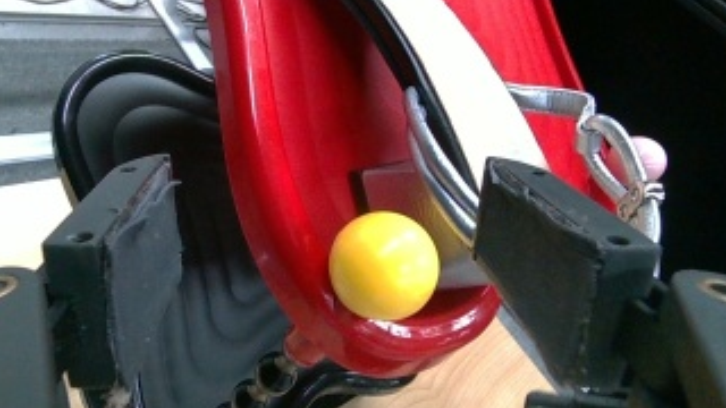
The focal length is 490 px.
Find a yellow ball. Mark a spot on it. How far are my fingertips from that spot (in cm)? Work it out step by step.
Where the fingertips would meet: pixel (319, 176), depth ≈ 10.8 cm
Yellow ball: pixel (386, 264), depth ≈ 13.1 cm
Forward = object depth - fingertip depth = 13.1 - 10.8 = 2.3 cm
Right of the fingertips ≈ 1.9 cm
Down from the fingertips ≈ 2.2 cm
Distance = √(forward² + right² + down²) = √(2.3² + 1.9² + 2.2²) = 3.7 cm
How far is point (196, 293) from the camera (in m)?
0.358
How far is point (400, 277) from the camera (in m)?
0.131
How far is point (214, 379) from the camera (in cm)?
34.5
